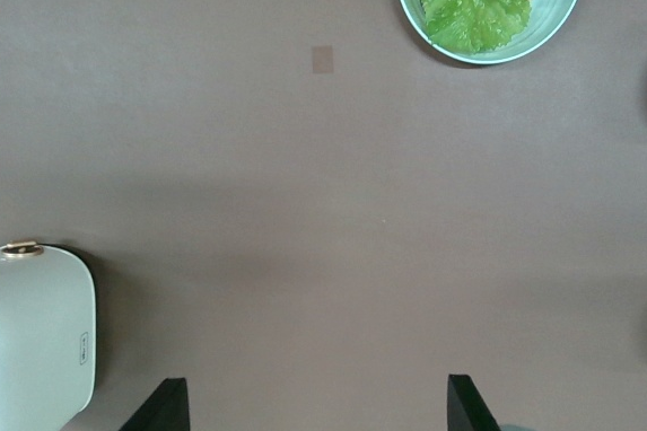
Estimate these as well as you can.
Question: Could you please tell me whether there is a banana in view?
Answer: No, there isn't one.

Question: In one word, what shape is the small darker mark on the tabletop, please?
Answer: Square

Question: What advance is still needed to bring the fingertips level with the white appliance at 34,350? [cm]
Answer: 29.0

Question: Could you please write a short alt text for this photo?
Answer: A bowl of leafy greens and a pale rounded object sit near the edges of a plain grey-brown surface.

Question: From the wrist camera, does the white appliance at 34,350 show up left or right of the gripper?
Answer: left

